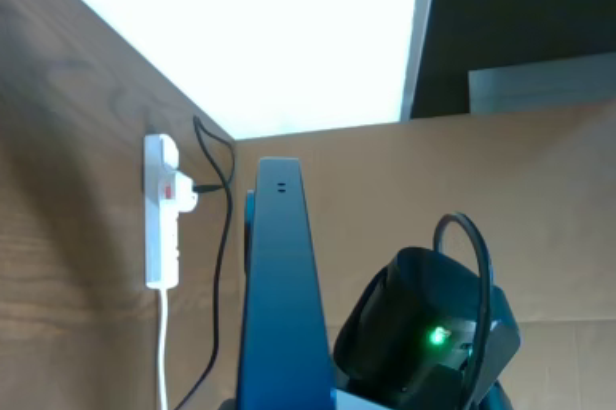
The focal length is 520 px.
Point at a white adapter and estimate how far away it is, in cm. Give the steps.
Pixel: (169, 197)
Endpoints: (170, 139), (170, 287)
Size in pixels = 287 − 139 = 148 px
Physical size ≈ 20.4 cm
Depth = focal length × physical size / size in pixels = 520 × 20.4 / 148 = 71.7 cm
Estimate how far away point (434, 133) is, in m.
1.005
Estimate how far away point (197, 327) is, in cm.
86.4
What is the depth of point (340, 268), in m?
1.031
